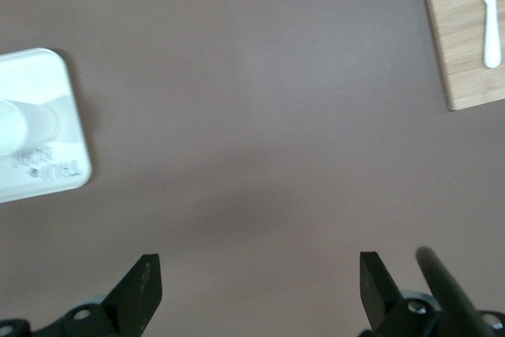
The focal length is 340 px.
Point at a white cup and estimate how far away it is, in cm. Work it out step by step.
Location: (28, 124)
Endpoints: (28, 103), (28, 147)
Apparent size = 147 - 103 = 44 px
Real size ≈ 6.5 cm
Depth = focal length · real size / apparent size = 340 · 6.5 / 44 = 50.2 cm
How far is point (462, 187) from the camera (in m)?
0.530
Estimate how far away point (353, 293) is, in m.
0.551
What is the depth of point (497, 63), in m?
0.496
